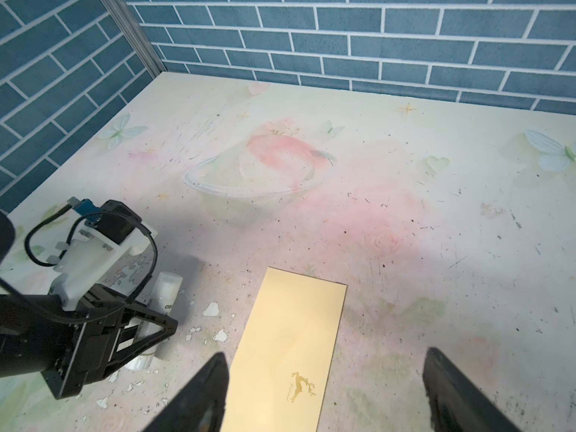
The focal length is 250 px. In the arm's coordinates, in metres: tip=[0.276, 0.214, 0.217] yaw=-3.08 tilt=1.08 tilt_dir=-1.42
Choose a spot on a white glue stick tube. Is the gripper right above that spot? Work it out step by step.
White glue stick tube: pixel (165, 289)
Spot straight below the gripper: (350, 389)
Gap right in the picture ~ -0.221 m
Gap up in the picture ~ 0.099 m
Picture right, in the arm's axes = (cos(yaw), sin(yaw)) = (cos(-3.08), sin(-3.08)) = (-0.998, -0.062)
Picture up, in the arm's axes = (-sin(yaw), cos(yaw)) = (0.062, -0.998)
Move = gap right * picture right + gap up * picture up = -0.221 * (-0.998, -0.062) + 0.099 * (0.062, -0.998) = (0.227, -0.085) m
Goal = tip + move = (0.276, 0.214) + (0.227, -0.085) = (0.503, 0.129) m
Length of the move = sqrt(0.227**2 + (-0.085)**2) = 0.242 m
Lined up (within 0.02 m)? 0.242 >= 0.02, so no
